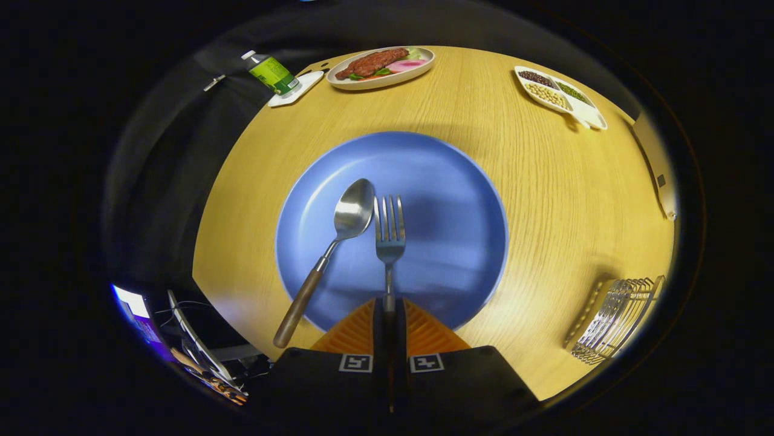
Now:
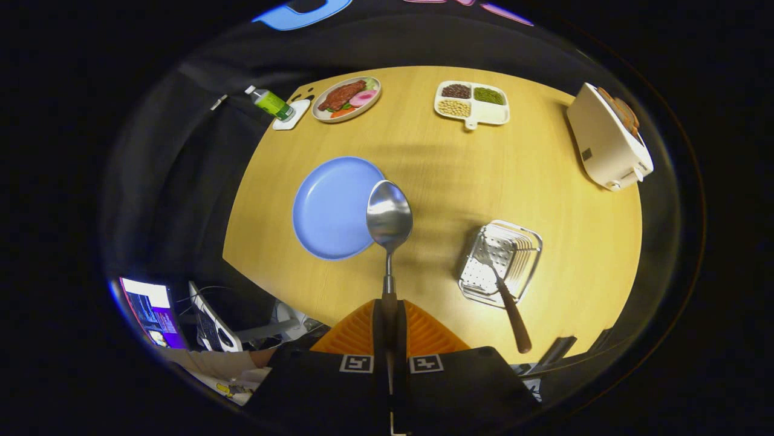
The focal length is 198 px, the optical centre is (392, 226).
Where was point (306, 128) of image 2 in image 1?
[314, 100]
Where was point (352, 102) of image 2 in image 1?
[390, 67]
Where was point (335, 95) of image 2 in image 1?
[364, 61]
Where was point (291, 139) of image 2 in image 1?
[290, 117]
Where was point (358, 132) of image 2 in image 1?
[406, 102]
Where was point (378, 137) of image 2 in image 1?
[447, 112]
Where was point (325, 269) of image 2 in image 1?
hidden
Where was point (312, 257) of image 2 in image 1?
hidden
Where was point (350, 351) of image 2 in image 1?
on the gripper
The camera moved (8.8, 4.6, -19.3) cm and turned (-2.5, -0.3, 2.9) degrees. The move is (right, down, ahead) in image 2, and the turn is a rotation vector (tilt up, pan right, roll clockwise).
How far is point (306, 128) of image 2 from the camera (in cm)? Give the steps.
In image 1: (314, 100)
Lens distortion: too large to triangulate
Estimated depth ≈ 46.2 cm
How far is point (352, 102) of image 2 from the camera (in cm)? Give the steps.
In image 1: (390, 67)
Lens distortion: too large to triangulate
Estimated depth ≈ 41.2 cm
